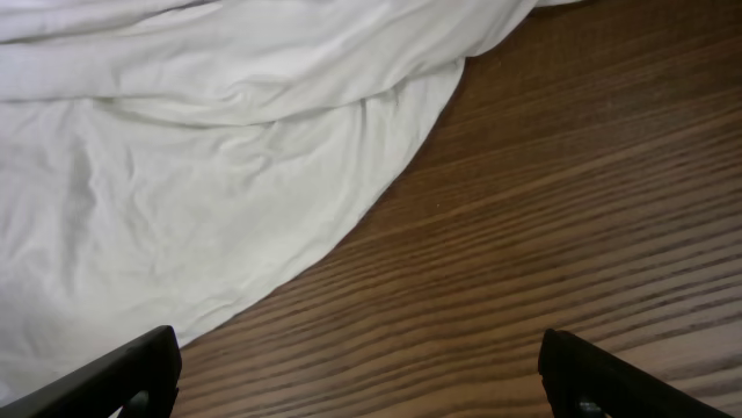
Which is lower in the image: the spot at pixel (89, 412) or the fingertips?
the spot at pixel (89, 412)
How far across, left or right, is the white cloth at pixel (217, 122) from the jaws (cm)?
10.0 to the left
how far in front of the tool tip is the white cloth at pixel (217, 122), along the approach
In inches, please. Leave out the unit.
6.9
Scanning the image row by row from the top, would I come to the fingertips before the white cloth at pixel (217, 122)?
no
